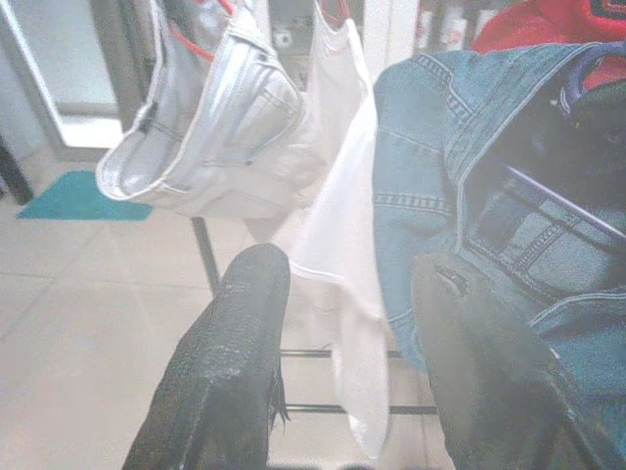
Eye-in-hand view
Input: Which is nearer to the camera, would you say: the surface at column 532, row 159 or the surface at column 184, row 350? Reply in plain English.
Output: In the depth comparison of the surface at column 532, row 159 and the surface at column 184, row 350, the closer one is the surface at column 184, row 350.
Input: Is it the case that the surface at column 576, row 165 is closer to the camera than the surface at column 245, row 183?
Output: yes
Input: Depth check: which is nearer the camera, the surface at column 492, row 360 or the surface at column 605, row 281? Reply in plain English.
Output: Looking at the surface at column 492, row 360 and the surface at column 605, row 281, what sits nearer the lens is the surface at column 492, row 360.
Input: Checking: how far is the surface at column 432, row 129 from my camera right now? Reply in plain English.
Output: The estimated depth of the surface at column 432, row 129 from the camera is 31.7 cm.
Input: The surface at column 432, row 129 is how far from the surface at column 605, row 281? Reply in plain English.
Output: The surface at column 605, row 281 and the surface at column 432, row 129 sit about 16.6 cm from each other.
